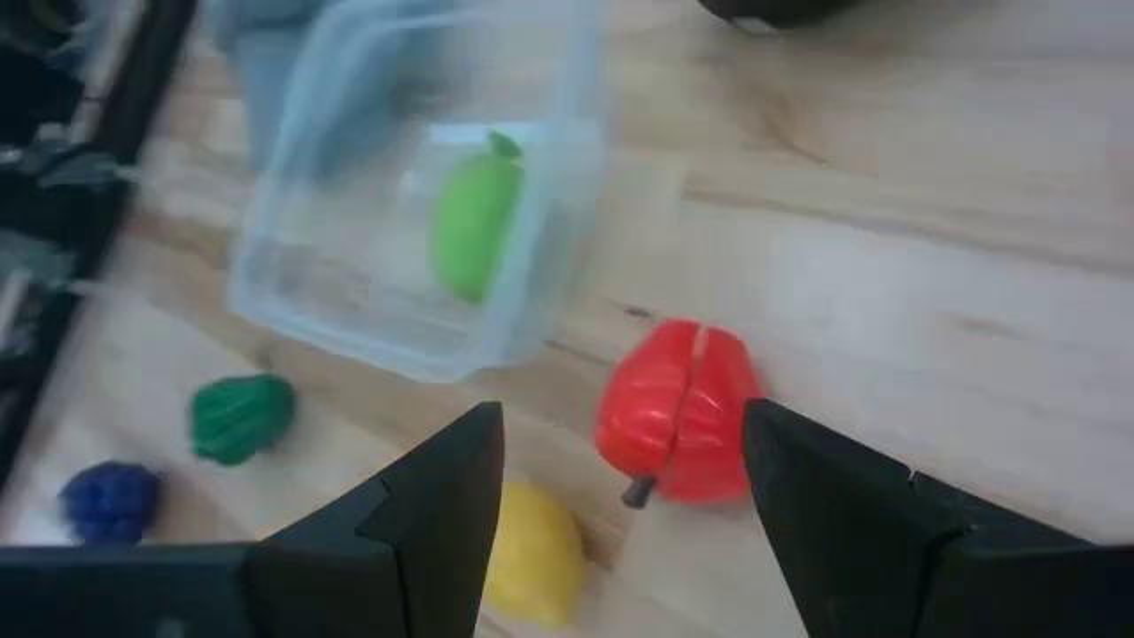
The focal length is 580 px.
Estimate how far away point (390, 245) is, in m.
0.332
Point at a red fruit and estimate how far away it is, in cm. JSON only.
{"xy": [675, 431], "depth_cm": 17.9}
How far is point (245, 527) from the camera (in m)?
0.340
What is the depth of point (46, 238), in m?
0.495
